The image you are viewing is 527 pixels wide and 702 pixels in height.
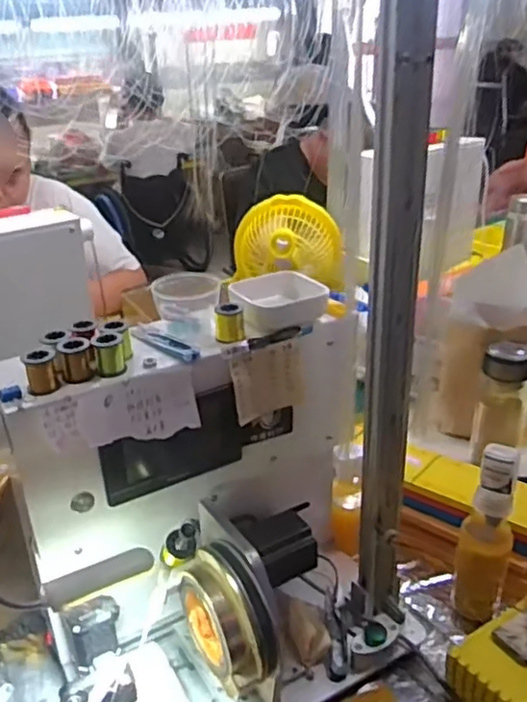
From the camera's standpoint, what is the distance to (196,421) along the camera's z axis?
0.586 m

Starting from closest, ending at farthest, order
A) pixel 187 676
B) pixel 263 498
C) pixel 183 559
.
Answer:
1. pixel 183 559
2. pixel 187 676
3. pixel 263 498

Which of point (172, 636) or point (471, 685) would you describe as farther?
point (172, 636)

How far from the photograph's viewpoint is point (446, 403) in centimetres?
109.6

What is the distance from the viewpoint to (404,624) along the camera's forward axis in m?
0.718

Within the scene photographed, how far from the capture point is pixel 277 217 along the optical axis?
59.39 inches

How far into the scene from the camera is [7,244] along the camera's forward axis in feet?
3.328

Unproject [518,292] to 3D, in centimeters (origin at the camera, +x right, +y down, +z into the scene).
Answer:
(39.9, -9.1, 104.3)

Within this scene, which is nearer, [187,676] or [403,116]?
[403,116]

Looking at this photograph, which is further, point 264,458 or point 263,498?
point 263,498

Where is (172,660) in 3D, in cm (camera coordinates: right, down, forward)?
(-9.5, 32.5, 67.3)

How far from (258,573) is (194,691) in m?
0.199

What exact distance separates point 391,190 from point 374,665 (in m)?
0.474

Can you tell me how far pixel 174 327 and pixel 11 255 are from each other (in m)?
0.520

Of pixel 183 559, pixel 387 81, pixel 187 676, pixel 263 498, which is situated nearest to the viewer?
pixel 387 81

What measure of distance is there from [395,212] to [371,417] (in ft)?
0.645

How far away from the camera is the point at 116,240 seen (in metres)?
1.634

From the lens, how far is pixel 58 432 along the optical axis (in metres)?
0.528

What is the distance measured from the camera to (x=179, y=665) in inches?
26.29

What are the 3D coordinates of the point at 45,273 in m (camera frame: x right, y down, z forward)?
(-0.359, -0.128, 1.063)

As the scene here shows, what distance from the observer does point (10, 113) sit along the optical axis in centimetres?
126.4

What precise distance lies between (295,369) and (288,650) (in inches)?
11.77

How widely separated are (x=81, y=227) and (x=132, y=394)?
1.986ft
